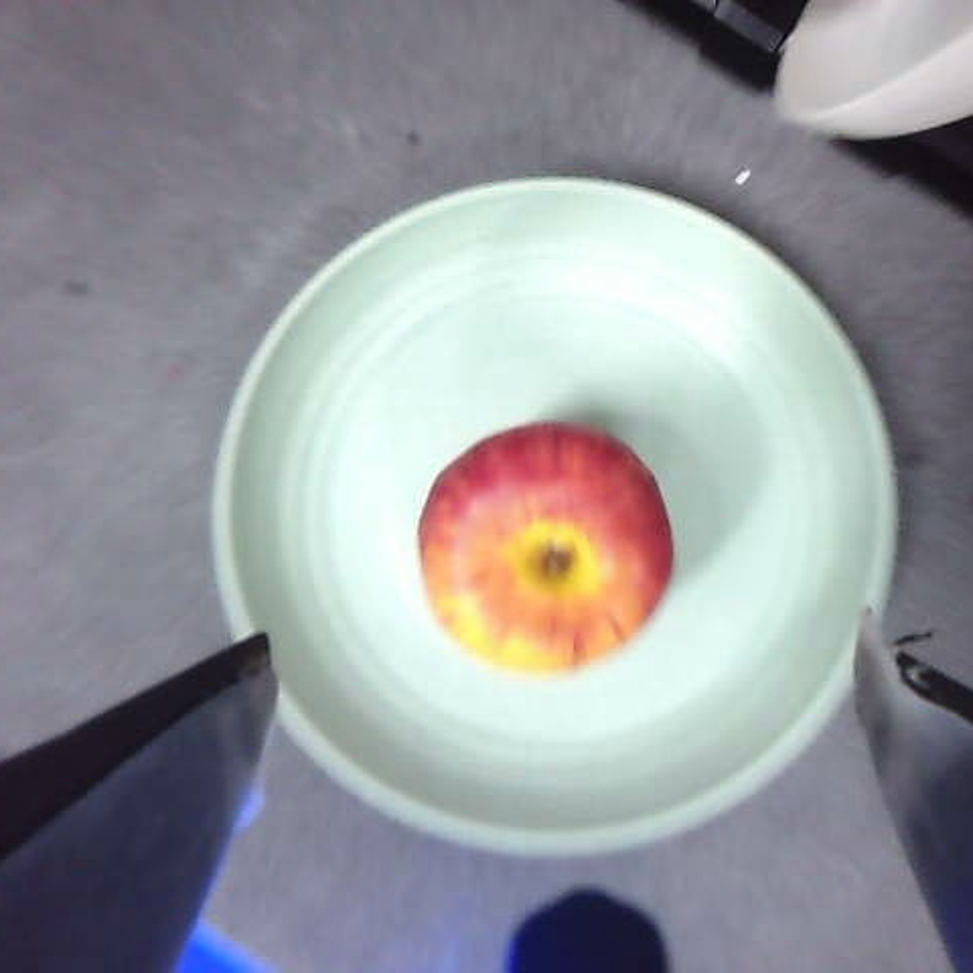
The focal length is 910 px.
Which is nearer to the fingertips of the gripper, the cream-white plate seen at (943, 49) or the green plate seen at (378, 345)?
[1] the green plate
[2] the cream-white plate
2
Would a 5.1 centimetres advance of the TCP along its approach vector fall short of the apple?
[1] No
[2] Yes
2
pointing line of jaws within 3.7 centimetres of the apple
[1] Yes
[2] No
1
